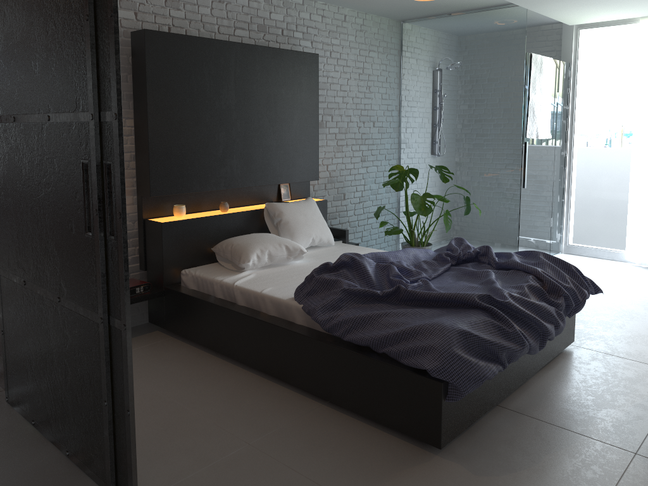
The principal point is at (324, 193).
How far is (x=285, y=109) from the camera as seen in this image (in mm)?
4636

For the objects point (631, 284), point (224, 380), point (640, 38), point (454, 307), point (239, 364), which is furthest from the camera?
point (640, 38)

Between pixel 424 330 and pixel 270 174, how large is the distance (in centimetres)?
236

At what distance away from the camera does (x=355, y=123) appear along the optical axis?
18.5ft

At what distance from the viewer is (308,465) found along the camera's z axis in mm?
2333

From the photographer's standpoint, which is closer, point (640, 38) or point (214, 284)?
point (214, 284)

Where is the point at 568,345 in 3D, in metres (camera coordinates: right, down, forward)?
(1.54, 0.96, 3.52)

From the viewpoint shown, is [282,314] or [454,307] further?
[282,314]

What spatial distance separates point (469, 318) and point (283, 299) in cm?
107

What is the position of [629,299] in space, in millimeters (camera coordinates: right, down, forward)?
(2508, 875, 4592)

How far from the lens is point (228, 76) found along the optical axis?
4187mm

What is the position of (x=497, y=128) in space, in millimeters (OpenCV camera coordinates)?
(1686, -633, 5444)

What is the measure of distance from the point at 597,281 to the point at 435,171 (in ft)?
6.14

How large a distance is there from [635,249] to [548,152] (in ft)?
4.34

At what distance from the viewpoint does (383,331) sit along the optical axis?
8.65 ft

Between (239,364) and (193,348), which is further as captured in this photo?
(193,348)

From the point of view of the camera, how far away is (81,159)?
205 cm

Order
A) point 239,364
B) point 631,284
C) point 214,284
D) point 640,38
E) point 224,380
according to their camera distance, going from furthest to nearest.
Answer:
1. point 640,38
2. point 631,284
3. point 214,284
4. point 239,364
5. point 224,380

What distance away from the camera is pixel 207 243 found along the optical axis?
4027 mm

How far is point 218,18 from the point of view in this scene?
4.30 meters

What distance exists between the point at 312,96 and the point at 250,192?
102cm

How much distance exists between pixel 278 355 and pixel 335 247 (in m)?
1.59

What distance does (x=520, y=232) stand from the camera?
541cm
